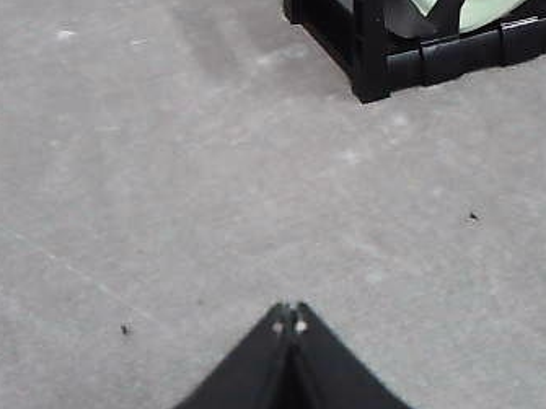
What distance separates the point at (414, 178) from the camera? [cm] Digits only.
33
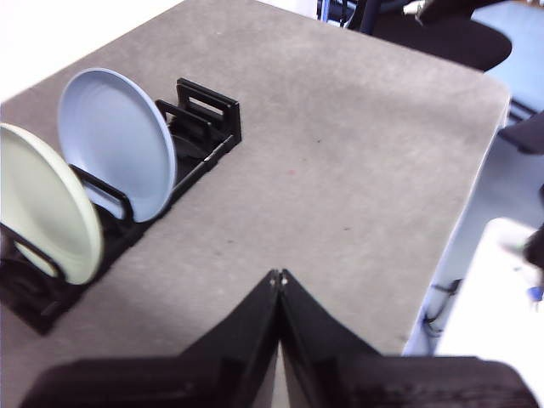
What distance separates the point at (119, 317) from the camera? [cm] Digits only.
46
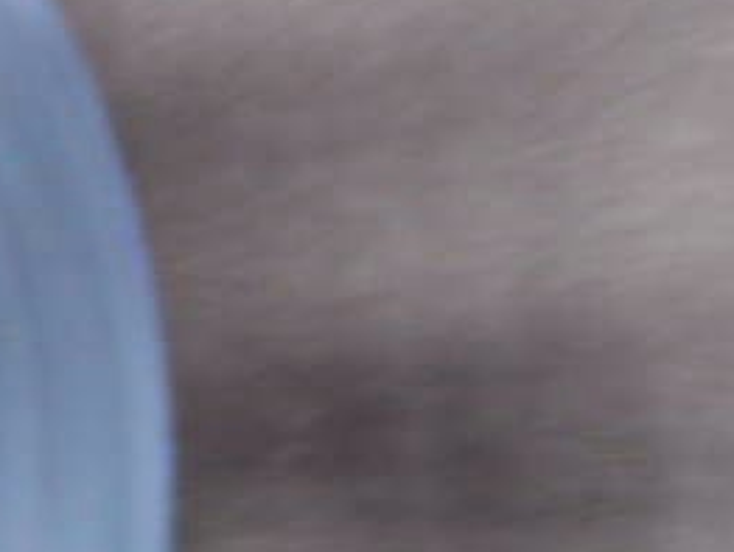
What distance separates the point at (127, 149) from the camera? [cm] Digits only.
31
